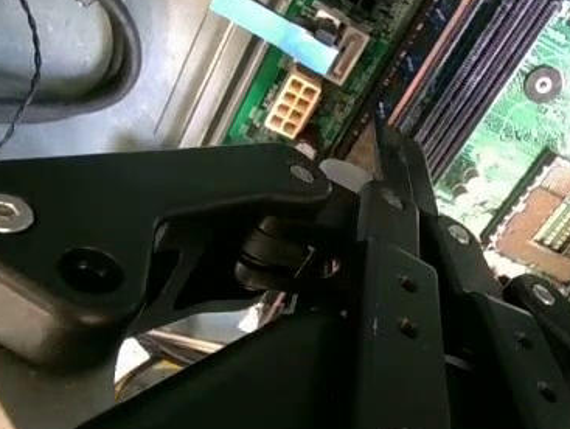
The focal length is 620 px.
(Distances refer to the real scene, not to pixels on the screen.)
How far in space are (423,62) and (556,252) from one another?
0.345 feet

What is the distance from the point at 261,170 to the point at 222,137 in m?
0.104

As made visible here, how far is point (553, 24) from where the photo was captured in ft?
0.564

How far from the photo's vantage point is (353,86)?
7.37 inches

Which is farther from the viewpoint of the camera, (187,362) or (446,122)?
(187,362)

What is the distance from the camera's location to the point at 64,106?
0.667 ft

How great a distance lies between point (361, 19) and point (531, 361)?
0.398 feet

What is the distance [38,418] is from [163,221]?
2.9 centimetres

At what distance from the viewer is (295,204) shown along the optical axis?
0.104m

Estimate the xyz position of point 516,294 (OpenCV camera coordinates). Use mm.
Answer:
(43, 15, 112)

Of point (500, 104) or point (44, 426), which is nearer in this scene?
point (44, 426)

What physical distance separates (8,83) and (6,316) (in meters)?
0.164

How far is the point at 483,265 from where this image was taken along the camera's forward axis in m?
0.116

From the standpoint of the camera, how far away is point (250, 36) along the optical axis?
7.57 inches

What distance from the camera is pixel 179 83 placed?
0.679ft

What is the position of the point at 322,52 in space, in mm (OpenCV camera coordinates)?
(10, -43, 162)

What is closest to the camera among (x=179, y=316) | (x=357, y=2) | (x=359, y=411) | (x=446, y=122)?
(x=359, y=411)

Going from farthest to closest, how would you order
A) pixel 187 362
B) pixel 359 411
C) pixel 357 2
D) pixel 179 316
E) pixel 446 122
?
1. pixel 187 362
2. pixel 446 122
3. pixel 357 2
4. pixel 179 316
5. pixel 359 411

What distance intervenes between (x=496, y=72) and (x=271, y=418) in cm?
14.0

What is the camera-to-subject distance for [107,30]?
0.201 m

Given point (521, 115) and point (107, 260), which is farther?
point (521, 115)

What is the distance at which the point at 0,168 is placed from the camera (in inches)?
3.12

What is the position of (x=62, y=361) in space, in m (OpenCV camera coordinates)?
(-0.024, 0.016, 0.070)
